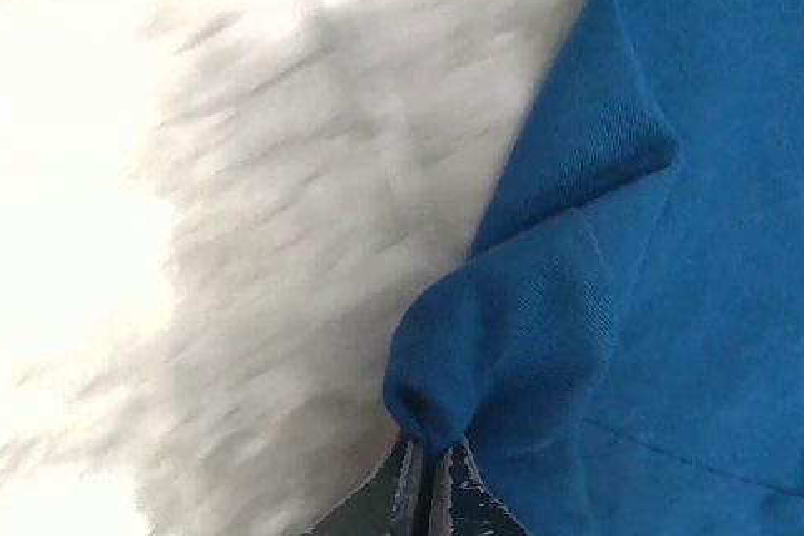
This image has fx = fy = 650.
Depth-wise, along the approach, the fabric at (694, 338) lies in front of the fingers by 31 millimetres.
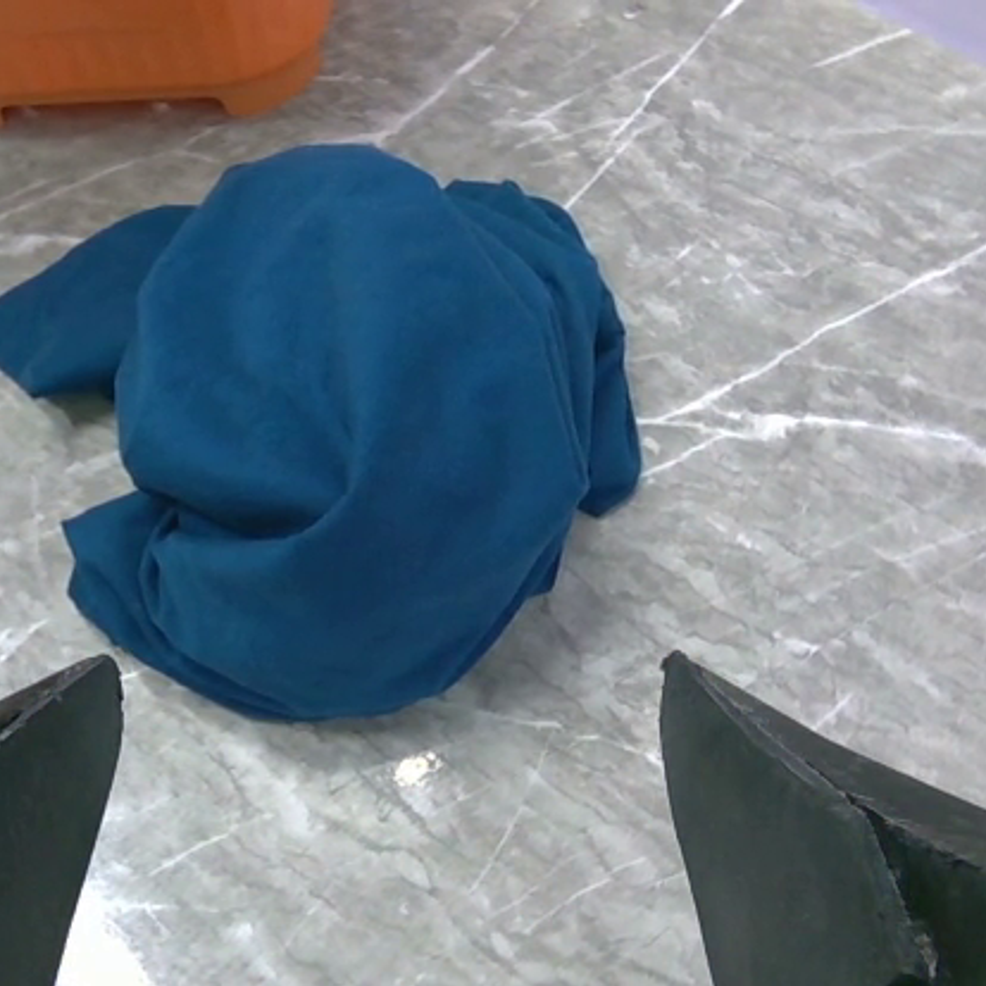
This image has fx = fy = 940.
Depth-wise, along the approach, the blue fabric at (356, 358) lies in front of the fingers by 151 millimetres.
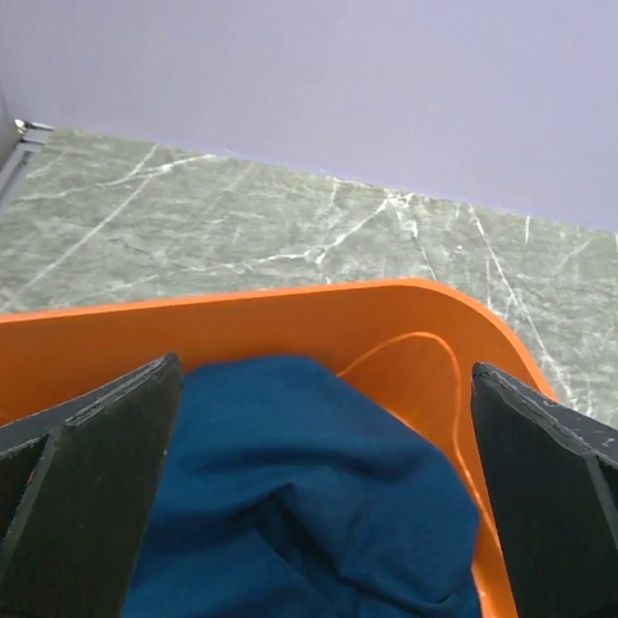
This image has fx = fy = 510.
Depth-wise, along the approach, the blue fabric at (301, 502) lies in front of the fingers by 22 millimetres.
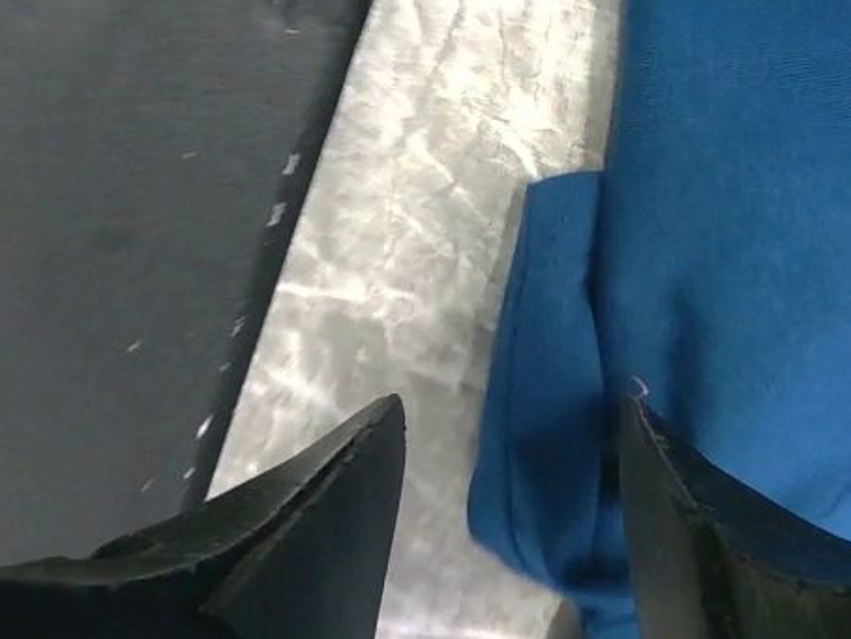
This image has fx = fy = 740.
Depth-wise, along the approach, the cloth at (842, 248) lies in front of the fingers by 20 millimetres.
